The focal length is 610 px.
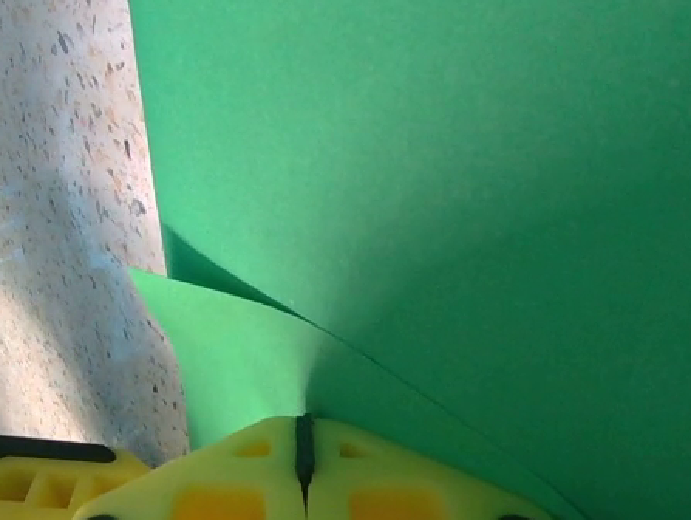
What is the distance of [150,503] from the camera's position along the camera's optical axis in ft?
0.215

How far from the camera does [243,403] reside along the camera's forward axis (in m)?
0.108

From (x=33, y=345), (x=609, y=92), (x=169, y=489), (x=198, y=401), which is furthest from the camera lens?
(x=33, y=345)

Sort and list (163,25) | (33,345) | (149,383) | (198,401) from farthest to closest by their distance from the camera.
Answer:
(33,345) → (149,383) → (198,401) → (163,25)

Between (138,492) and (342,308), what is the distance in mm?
32

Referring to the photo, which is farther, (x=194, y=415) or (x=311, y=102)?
(x=194, y=415)

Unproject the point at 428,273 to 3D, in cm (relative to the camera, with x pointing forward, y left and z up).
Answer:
(6.7, -0.9, -0.1)

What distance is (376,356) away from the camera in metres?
0.078

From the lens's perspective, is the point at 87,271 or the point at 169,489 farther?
the point at 87,271

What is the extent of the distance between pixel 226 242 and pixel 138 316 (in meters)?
0.052

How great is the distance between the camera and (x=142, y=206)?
0.381ft

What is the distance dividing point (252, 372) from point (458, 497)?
0.144 feet

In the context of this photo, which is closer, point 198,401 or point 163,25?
point 163,25

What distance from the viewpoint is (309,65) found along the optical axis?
0.070 meters

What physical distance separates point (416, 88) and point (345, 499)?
45mm

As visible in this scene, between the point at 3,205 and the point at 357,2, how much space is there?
0.176m

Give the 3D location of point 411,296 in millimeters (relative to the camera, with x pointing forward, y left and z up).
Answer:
(70, -7, -4)

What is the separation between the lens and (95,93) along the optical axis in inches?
4.56

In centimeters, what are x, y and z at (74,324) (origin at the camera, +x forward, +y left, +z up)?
(17.5, 8.0, -1.9)

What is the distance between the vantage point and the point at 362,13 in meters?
0.063

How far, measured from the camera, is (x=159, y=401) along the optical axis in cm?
14.3

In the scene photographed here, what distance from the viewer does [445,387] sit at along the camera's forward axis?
0.234 feet
